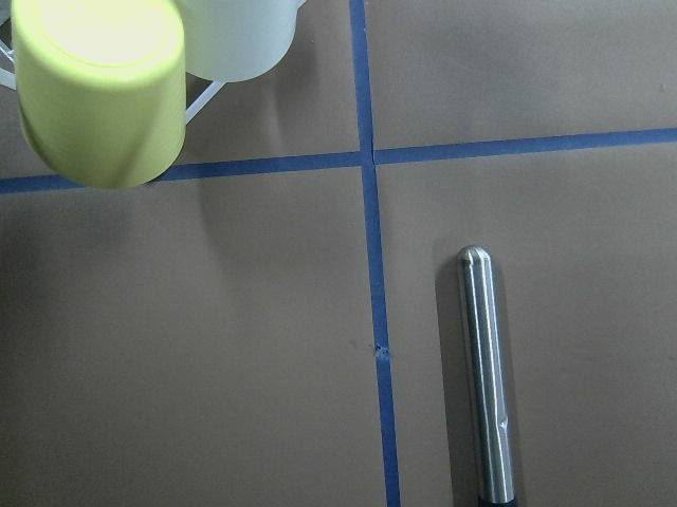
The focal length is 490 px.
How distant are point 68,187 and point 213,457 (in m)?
0.206

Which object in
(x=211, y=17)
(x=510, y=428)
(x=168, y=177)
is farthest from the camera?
(x=510, y=428)

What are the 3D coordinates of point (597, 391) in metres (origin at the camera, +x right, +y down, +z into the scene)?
(0.182, 0.096, 0.347)

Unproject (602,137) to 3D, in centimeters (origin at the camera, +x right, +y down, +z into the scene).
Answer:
(17.9, -8.1, 33.5)

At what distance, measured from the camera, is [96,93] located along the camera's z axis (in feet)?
0.576

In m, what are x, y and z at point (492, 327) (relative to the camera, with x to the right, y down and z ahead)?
(0.102, 0.048, 0.326)

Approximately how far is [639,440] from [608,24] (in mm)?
291

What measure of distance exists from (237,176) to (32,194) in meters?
0.135

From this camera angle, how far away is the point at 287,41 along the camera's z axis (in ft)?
0.797

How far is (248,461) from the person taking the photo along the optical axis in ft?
1.116

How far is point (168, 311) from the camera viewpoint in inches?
13.03

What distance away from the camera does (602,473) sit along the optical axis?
1.152ft

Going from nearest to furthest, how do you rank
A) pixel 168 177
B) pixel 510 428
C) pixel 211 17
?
pixel 211 17 → pixel 168 177 → pixel 510 428

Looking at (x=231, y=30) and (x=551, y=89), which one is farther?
(x=551, y=89)

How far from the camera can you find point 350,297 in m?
0.335

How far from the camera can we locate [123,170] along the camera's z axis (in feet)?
0.733

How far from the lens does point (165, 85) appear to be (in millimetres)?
188

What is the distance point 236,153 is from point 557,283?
0.236 metres

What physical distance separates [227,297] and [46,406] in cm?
14.4

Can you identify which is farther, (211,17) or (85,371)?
(85,371)

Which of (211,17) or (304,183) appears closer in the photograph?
(211,17)

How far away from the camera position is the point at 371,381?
1.116 ft

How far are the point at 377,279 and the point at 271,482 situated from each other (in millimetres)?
159
